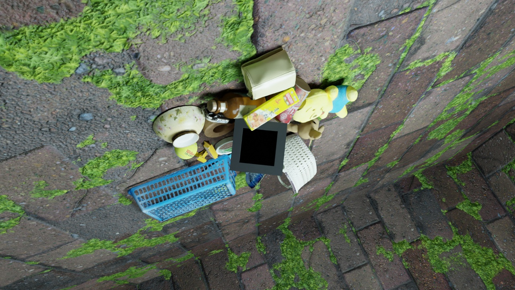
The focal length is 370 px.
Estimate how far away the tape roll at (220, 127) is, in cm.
106.0
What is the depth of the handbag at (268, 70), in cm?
89.8
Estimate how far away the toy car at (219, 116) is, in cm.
99.2
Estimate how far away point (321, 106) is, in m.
1.083
